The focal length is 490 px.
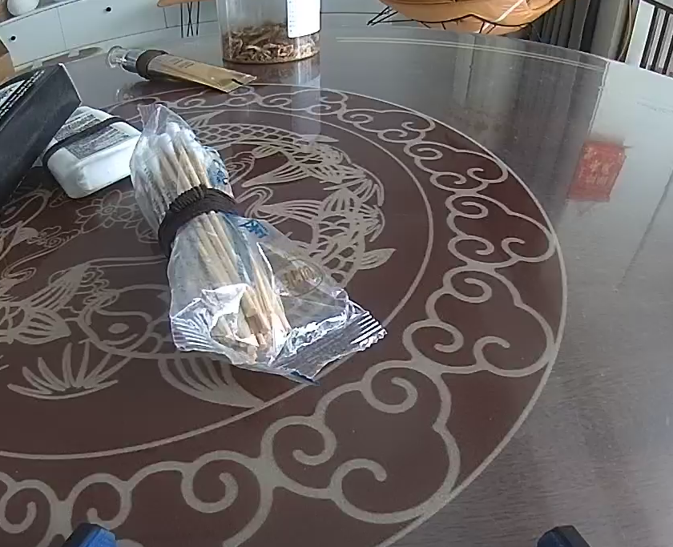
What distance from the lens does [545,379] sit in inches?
5.48

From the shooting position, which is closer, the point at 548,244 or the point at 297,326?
the point at 297,326

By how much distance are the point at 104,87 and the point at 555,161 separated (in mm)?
334

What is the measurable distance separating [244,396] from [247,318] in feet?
0.081

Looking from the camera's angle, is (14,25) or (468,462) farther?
(14,25)

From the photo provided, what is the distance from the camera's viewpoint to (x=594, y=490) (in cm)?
11.1

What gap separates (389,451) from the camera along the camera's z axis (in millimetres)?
120

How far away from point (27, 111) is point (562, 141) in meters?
0.302

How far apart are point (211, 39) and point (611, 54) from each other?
2.227 m

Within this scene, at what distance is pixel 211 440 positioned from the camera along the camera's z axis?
0.400ft

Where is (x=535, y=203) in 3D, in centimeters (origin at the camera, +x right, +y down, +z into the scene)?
(9.1, -3.6, 21.6)

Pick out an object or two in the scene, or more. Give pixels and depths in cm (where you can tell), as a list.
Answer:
- dark band (196, 211)
- brown tube (187, 69): 33.1 cm
- black box (2, 146): 20.1 cm
- white packet (95, 151): 21.3 cm

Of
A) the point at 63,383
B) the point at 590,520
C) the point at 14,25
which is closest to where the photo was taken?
the point at 590,520

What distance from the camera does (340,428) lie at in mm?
125

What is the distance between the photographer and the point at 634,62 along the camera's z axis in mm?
1821

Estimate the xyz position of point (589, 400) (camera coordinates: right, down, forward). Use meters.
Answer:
(0.078, 0.035, 0.133)

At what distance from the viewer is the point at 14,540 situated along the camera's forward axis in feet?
0.312

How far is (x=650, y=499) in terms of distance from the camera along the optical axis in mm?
108
